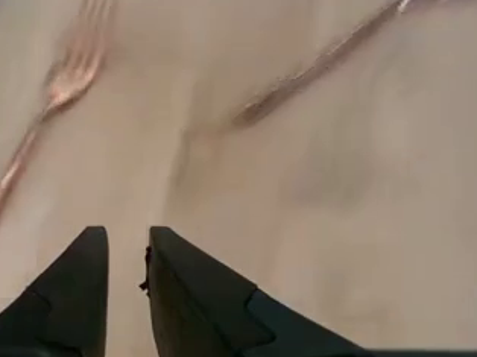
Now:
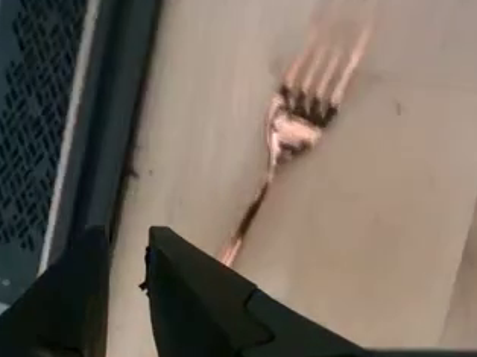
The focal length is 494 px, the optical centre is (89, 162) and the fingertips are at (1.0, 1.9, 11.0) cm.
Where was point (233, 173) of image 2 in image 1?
[8, 136]
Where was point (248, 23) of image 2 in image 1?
[38, 16]
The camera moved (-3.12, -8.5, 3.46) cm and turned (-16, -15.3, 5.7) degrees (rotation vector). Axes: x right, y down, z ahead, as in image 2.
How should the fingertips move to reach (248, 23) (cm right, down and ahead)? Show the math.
In image 1: (38, 16)
Lens distortion: small
Without the rotation = (38, 16) rotated by (16, 15.3, -5.7) degrees = (150, -154)
Parallax in y = -154 − 23 = -177 px
Pixels from centre = -154 − 162 = -316 px
Depth = (focal length × move down − pixels from centre × move ahead) / parallax = (494 × (-8.5) − (-316) × 3.46) / (-177) = (-4199 − (-1093.36)) / (-177) = -3105.64 / (-177) = 17.5 cm
Right of the camera = (x − centre x) × depth / focal length = (248 − 89) × 17.5 / 494 = 5.6 cm
Down from the camera = (y − centre y) × depth / focal length = (23 − 162) × 17.5 / 494 = -4.9 cm
From the fingertips = (right, down, depth) − fingertips = (5.6, -4.9, 17.5) − (1.0, 1.9, 11.0) = (4.6, -6.8, 6.5) cm
Between the fingers? no
